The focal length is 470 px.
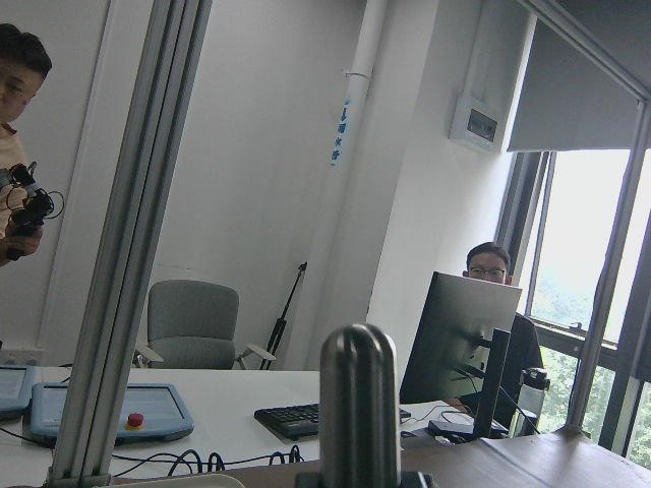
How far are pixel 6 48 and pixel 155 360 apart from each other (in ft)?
3.67

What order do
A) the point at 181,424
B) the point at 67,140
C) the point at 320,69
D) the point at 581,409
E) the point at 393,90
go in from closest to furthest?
the point at 181,424 < the point at 581,409 < the point at 67,140 < the point at 393,90 < the point at 320,69

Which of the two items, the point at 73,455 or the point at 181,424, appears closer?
the point at 73,455

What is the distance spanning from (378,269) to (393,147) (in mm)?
656

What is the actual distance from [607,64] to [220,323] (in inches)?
71.14

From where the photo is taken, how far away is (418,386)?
111.7 cm

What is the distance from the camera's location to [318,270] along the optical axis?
2.72 meters

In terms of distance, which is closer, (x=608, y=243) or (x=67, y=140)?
(x=608, y=243)

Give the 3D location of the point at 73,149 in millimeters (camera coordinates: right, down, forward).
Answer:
(-1212, -465, 2269)

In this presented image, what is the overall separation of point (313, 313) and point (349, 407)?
2.64 metres

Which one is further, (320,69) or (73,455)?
(320,69)

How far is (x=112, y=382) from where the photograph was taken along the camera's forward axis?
571 mm

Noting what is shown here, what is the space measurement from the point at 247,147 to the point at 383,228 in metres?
0.93

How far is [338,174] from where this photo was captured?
8.815 ft

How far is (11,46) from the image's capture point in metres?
1.13

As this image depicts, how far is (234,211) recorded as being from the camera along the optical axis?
2.77 m

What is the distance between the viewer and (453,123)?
264.5 centimetres

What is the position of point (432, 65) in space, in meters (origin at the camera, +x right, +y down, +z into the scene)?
(0.563, -0.956, 2.494)

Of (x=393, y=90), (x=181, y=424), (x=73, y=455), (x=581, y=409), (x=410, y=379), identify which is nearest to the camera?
(x=73, y=455)

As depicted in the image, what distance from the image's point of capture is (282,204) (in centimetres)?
293.6

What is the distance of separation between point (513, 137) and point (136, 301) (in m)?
2.78

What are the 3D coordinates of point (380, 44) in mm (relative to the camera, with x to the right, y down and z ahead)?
(315, -1162, 2712)

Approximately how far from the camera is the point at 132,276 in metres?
0.56
